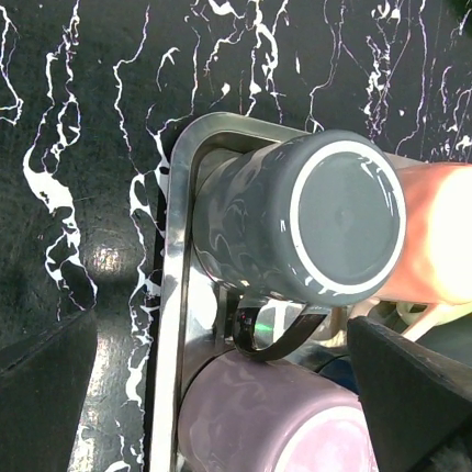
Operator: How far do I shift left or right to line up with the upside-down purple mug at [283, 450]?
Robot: 2.6cm to the right, roughly.
